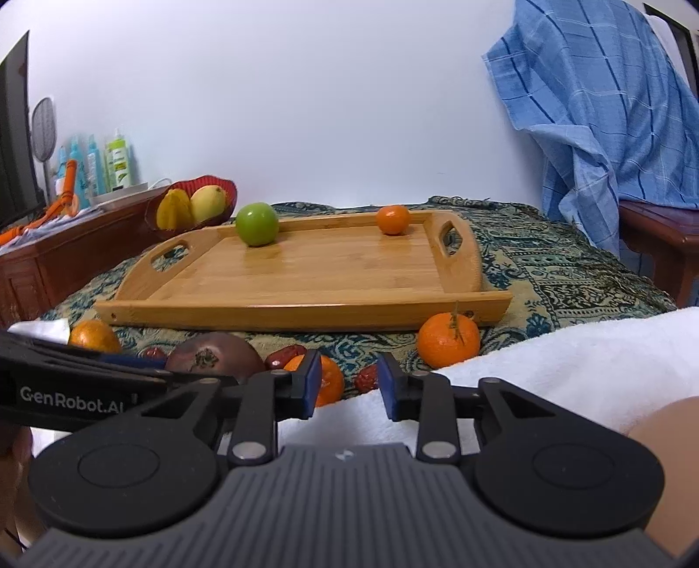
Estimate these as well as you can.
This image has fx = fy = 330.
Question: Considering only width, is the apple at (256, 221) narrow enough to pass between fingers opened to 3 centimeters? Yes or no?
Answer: No.

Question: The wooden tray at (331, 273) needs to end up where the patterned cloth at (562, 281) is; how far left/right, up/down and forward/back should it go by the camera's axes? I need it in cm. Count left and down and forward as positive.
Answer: [-22.7, 0.8, -4.5]

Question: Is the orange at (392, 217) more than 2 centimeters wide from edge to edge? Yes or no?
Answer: Yes.

